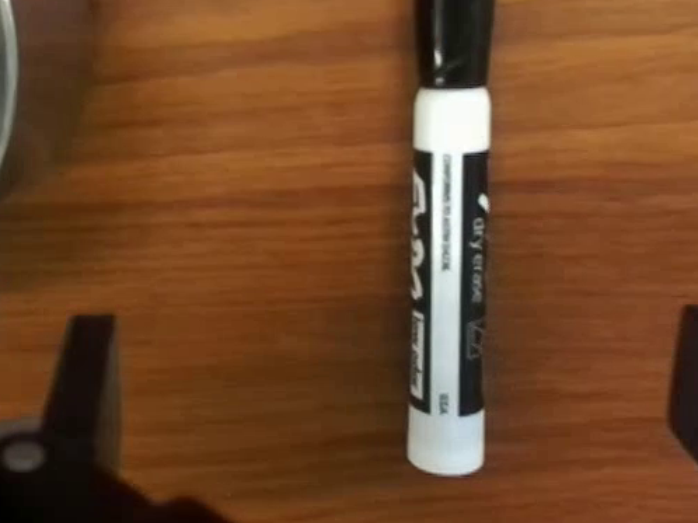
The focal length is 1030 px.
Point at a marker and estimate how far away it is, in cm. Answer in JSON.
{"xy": [452, 254], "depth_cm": 25.8}
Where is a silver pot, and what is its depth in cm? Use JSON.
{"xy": [44, 21], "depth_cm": 21.9}
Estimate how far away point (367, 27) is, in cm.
26.3
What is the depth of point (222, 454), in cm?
29.6
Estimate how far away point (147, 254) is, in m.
0.284
